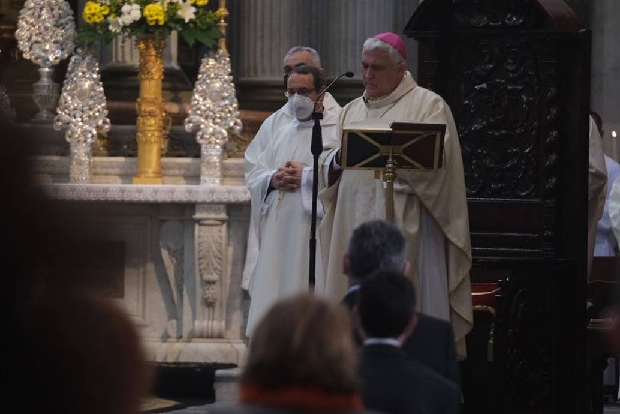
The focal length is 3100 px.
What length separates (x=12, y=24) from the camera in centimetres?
2279

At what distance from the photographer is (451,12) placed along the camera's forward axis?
16835mm

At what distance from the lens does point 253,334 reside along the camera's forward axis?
594 cm

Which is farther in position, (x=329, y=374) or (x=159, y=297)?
(x=159, y=297)

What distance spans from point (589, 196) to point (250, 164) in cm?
203

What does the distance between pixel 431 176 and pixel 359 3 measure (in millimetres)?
9592

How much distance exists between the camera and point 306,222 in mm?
17640

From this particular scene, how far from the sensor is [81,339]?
1.96 meters

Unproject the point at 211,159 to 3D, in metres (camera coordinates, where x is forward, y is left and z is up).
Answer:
(19.64, 0.62, 0.30)

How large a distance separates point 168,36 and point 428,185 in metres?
5.76

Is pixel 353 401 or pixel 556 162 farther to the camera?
pixel 556 162

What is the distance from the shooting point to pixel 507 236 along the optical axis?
1674 cm

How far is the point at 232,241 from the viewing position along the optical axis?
1947cm

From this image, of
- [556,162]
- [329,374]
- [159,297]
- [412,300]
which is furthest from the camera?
[159,297]

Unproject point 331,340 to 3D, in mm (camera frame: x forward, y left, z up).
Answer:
(5765, -40, -248)

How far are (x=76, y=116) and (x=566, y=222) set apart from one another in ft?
14.1

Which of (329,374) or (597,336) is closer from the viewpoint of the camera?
(329,374)

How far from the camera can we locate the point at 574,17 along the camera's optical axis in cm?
1665

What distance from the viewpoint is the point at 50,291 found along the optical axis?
1878mm

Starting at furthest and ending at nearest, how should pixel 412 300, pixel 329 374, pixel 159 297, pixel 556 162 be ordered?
1. pixel 159 297
2. pixel 556 162
3. pixel 412 300
4. pixel 329 374

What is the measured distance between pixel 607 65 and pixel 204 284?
34.6ft

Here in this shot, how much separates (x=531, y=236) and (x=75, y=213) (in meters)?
14.9

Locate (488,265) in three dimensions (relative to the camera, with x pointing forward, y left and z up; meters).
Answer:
(16.31, -0.94, -0.31)
